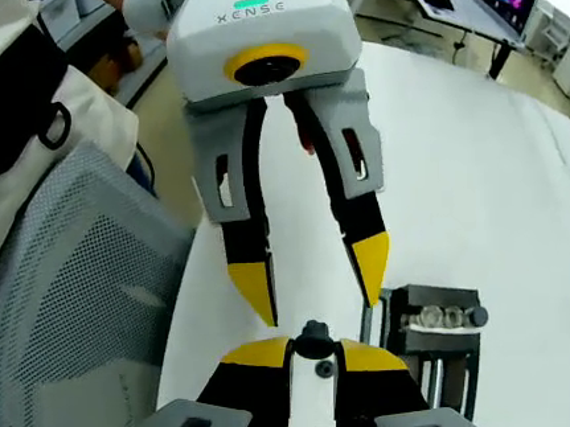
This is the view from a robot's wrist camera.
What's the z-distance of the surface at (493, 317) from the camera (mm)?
243 mm

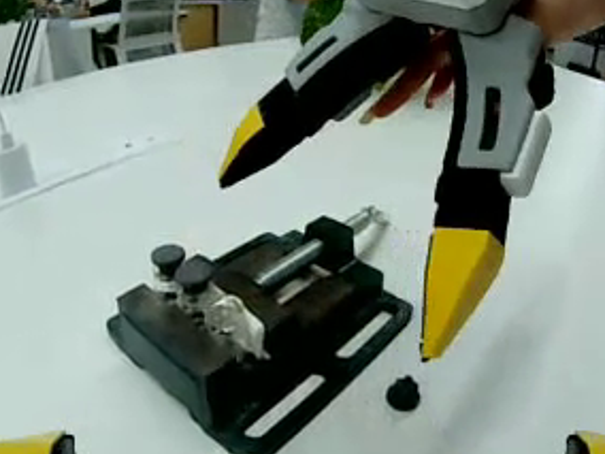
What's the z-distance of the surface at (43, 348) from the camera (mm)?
250 mm

